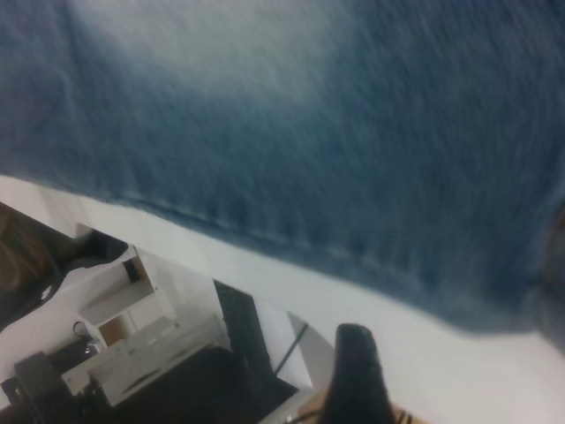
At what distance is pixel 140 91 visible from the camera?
0.245m

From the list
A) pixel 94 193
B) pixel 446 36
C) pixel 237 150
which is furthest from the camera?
pixel 94 193

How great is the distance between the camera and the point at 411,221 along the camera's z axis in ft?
0.501

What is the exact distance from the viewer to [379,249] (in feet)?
0.550

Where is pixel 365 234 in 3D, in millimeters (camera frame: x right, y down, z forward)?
(28, 6, 170)

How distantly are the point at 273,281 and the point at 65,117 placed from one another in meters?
0.147

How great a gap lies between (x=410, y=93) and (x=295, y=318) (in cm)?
12.6

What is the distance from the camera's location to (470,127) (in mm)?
125

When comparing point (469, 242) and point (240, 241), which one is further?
point (240, 241)

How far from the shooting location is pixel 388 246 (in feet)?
0.537

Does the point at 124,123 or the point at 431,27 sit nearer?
the point at 431,27

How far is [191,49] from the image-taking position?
0.199 m

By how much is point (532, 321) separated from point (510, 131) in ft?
0.167

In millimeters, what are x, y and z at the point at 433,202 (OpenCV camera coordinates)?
(42, -4, 144)

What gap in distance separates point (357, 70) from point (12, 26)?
230 mm

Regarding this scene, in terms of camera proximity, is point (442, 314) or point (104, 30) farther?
point (104, 30)

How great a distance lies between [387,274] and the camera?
0.560 ft

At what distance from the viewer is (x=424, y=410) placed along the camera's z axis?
0.191 meters

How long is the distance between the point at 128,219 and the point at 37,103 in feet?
0.295

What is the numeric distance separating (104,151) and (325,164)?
0.499ft

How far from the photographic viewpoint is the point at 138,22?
0.719 feet

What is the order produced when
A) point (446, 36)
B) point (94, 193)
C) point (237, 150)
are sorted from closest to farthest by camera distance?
point (446, 36) → point (237, 150) → point (94, 193)

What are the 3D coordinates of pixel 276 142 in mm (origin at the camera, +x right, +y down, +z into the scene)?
(0, -26, 185)
